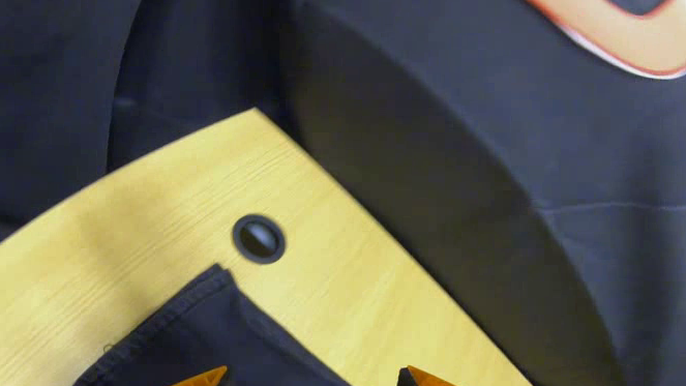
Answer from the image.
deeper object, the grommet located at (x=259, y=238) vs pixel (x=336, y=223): pixel (x=336, y=223)
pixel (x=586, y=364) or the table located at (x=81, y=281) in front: the table located at (x=81, y=281)
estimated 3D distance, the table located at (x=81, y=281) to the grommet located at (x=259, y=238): 16 centimetres
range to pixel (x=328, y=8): 28 centimetres
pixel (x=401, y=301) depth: 35 centimetres
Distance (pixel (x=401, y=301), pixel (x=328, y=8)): 36 centimetres
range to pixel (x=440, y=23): 25 centimetres
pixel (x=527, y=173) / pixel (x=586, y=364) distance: 35 centimetres
